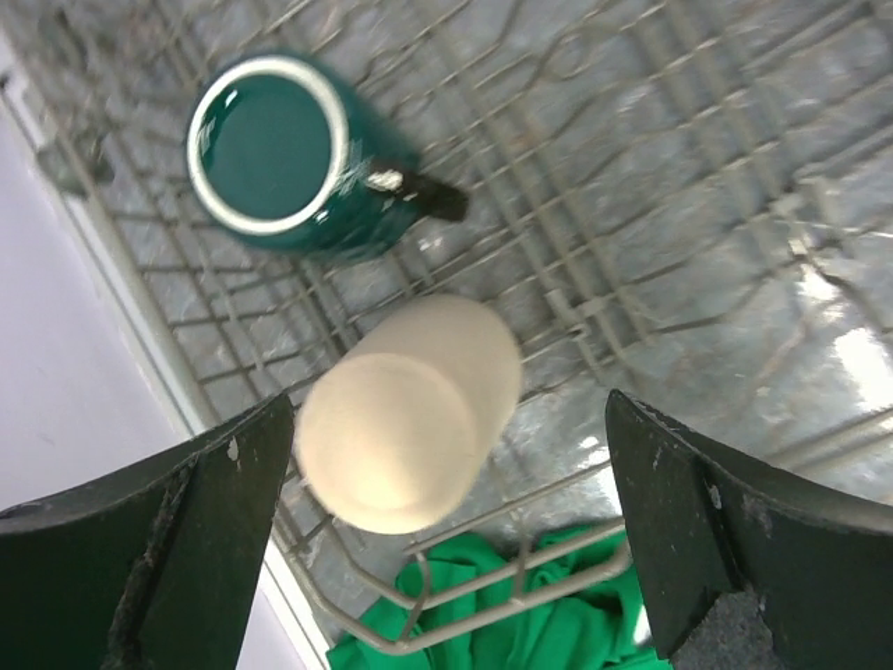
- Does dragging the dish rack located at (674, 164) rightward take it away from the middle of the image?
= yes
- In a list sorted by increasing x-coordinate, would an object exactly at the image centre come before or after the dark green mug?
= after
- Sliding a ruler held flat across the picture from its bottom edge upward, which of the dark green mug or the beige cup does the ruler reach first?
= the beige cup
